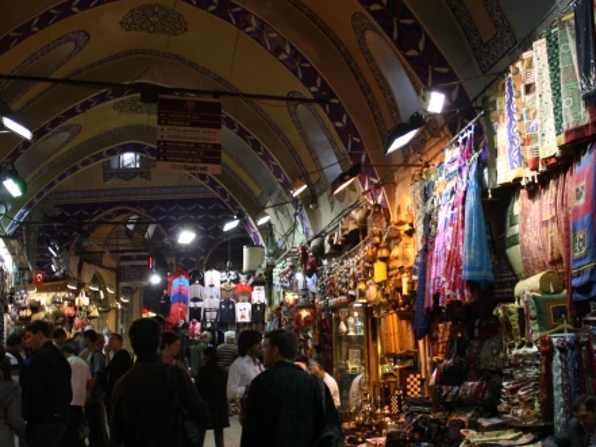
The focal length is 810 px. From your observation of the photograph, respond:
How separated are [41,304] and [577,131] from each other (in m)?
13.4

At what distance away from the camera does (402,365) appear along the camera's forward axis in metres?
9.47

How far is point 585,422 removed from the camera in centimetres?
535

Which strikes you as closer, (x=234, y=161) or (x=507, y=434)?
(x=507, y=434)

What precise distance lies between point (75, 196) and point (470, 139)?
15679 millimetres

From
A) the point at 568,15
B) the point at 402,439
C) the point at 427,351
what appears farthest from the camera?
the point at 427,351

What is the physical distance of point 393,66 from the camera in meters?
9.55

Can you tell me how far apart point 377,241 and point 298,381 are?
6.26 meters

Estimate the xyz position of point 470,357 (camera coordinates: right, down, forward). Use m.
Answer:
(1.62, 1.25, 7.60)

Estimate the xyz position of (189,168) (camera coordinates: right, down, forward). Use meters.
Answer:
(-1.33, -0.68, 9.98)

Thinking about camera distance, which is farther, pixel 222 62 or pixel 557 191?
pixel 222 62

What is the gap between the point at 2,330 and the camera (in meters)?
14.5

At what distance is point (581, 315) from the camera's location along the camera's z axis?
5.86 meters

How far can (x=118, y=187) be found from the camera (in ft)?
71.4

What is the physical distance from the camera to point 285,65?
11.3m

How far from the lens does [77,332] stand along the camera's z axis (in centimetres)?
1789

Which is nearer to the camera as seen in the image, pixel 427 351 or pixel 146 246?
pixel 427 351

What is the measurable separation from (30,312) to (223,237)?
333 inches

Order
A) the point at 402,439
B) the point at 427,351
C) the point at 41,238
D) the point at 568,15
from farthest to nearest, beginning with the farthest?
the point at 41,238
the point at 427,351
the point at 402,439
the point at 568,15

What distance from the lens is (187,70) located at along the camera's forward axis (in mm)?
14037

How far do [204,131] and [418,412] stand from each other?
14.0ft

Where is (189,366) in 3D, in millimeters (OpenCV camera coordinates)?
(-2299, 3047, 17285)

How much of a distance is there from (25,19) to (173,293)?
463 inches
